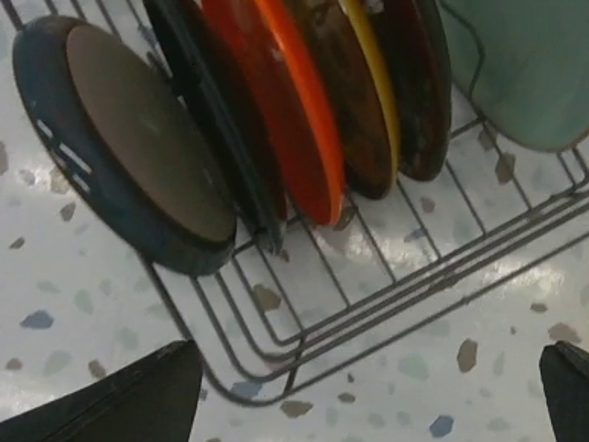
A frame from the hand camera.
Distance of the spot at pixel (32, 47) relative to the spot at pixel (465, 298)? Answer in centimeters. 25.7 centimeters.
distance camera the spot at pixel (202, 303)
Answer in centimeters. 37.4 centimeters.
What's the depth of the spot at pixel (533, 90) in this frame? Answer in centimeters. 27.1 centimeters.
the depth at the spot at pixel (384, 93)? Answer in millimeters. 243 millimeters.
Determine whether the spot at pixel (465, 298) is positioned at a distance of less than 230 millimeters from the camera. Nope.
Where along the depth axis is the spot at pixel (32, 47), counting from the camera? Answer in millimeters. 261 millimeters.
